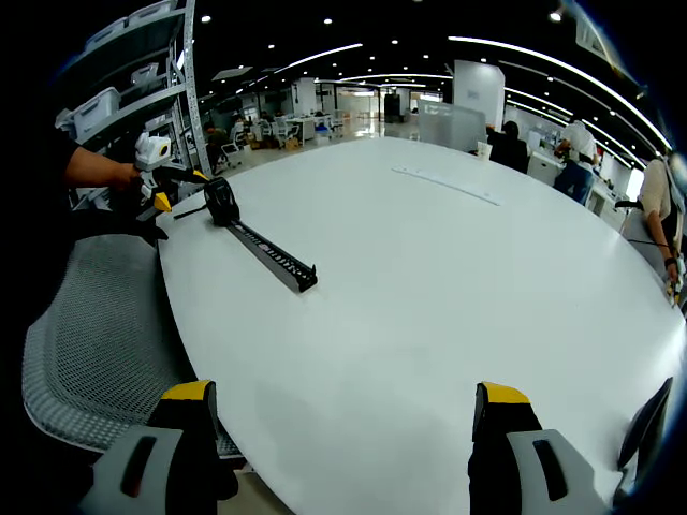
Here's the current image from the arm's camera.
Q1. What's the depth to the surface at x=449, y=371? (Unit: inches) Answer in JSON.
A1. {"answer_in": 6.4}

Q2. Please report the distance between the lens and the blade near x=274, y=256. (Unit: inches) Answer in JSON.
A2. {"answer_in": 10.9}

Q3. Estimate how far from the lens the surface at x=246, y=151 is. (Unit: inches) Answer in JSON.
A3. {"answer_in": 170.2}

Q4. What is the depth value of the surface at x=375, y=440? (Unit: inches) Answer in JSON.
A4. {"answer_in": 5.1}

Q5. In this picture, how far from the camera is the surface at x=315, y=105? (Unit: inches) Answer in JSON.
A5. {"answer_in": 184.6}

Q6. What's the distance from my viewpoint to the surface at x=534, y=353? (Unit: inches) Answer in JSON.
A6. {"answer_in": 6.2}

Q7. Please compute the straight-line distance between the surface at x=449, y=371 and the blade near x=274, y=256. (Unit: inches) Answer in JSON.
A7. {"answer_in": 9.2}

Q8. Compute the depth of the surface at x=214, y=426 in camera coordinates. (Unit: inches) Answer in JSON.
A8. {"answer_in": 2.8}

